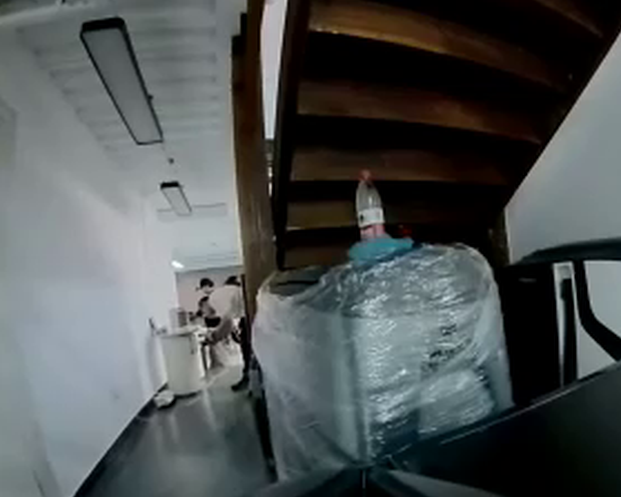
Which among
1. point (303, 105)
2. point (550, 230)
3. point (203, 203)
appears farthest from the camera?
point (203, 203)

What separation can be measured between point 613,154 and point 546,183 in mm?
386

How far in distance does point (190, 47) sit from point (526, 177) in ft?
6.947

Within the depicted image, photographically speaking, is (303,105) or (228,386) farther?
(228,386)

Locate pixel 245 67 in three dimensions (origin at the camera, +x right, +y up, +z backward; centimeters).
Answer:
(-32.2, 86.5, -158.0)

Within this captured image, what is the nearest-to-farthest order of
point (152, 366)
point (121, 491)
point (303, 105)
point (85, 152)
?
point (303, 105)
point (121, 491)
point (85, 152)
point (152, 366)

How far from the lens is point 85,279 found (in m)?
2.434

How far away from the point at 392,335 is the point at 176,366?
12.832ft

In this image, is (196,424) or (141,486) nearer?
(141,486)

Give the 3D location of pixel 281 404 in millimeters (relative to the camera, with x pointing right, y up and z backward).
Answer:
(-80, -377, -769)

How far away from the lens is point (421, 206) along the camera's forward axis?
1.704 meters

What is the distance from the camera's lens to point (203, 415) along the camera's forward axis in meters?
2.931

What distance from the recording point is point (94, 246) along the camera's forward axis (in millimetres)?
2667

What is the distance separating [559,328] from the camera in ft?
2.803

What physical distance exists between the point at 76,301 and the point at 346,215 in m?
2.011

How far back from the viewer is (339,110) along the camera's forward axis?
117.0cm

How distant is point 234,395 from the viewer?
3.513 metres

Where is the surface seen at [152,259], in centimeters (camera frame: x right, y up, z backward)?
(-208.6, -10.3, -436.9)

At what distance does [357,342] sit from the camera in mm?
592

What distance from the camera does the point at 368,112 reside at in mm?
1195

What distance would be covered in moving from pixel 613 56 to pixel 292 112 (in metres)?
1.324

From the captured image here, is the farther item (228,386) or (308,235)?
(228,386)

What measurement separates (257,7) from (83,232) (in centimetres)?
210.6
